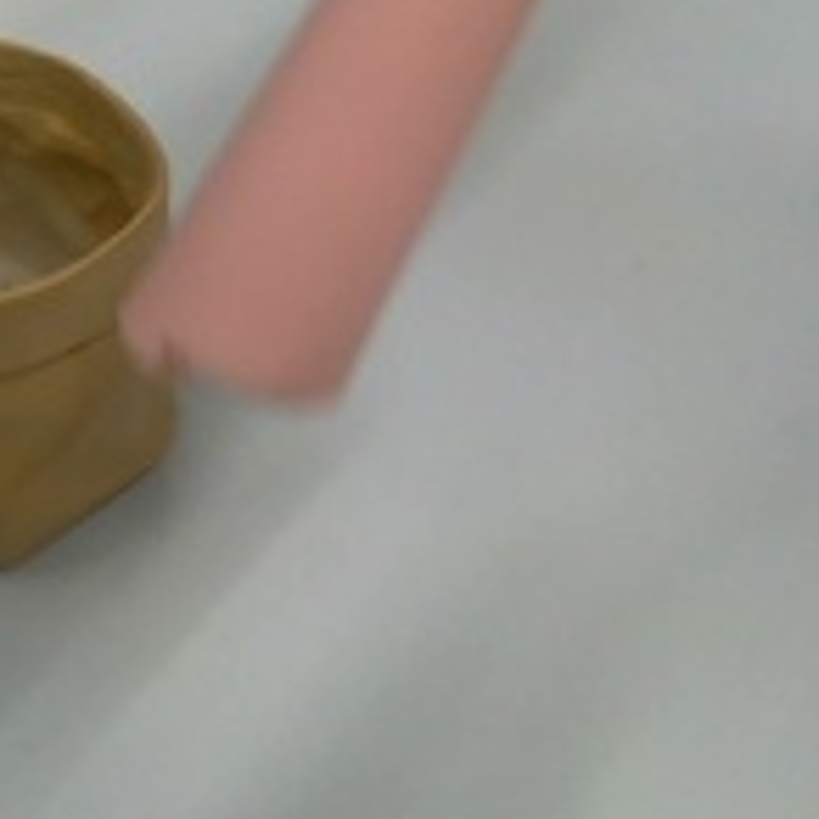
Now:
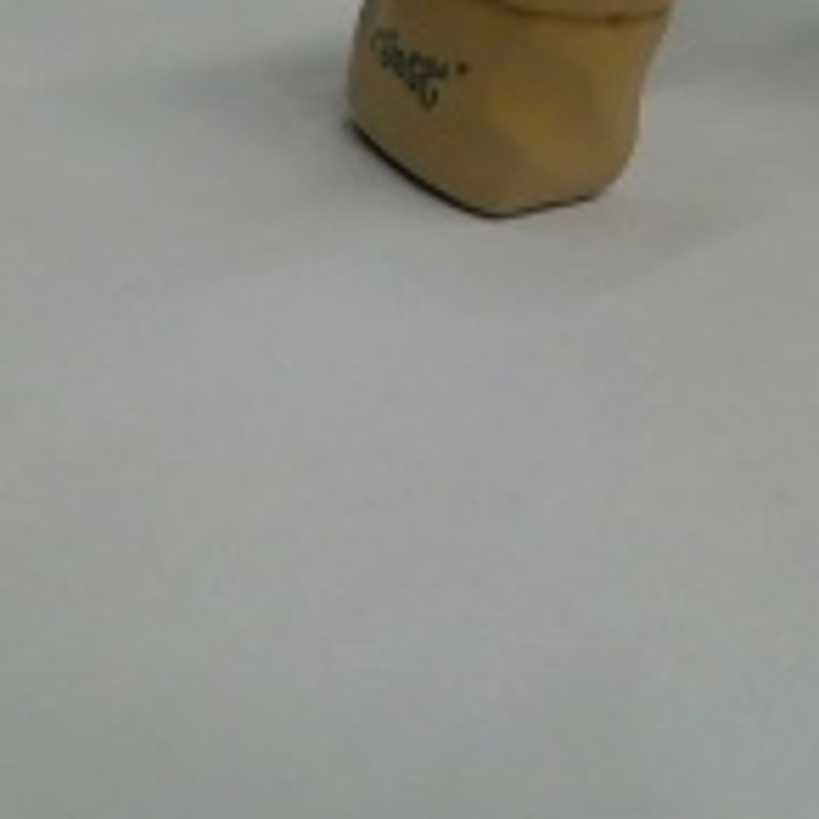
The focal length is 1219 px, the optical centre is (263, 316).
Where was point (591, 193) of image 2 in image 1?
[134, 479]
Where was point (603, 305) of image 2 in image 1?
[140, 715]
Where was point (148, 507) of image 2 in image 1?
out of view
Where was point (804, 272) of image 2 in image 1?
[415, 533]
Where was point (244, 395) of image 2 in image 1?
out of view
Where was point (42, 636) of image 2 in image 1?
out of view
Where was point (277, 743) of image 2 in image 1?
out of view
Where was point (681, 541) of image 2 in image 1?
out of view
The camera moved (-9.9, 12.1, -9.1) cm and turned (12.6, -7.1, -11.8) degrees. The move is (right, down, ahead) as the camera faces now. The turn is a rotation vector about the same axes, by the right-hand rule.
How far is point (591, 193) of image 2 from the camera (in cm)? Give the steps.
In image 1: (134, 479)
Lens distortion: small
Corrected for the turn = (134, 479) rotated by (-12.6, 7.1, 11.8) degrees = (222, 745)
Shift in y = 745 - 193 = 552 px
Pixels from centre = 745 - 316 = 429 px
Depth = (focal length * move down - pixels from centre * move ahead) / shift = (1219 * 12.1 - 429 * (-9.1)) / 552 = (14749.9 - (-3903.9)) / 552 = 18653.8 / 552 = 33.8 cm
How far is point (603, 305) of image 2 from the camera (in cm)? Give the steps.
In image 1: (140, 715)
Lens distortion: small
Corrected for the turn = (140, 715) rotated by (-12.6, 7.1, 11.8) degrees = (171, 1011)
Shift in y = 1011 - 305 = 706 px
Pixels from centre = 1011 - 316 = 695 px
Depth = (focal length * move down - pixels from centre * move ahead) / shift = (1219 * 12.1 - 695 * (-9.1)) / 706 = (14749.9 - (-6324.5)) / 706 = 21074.4 / 706 = 29.9 cm
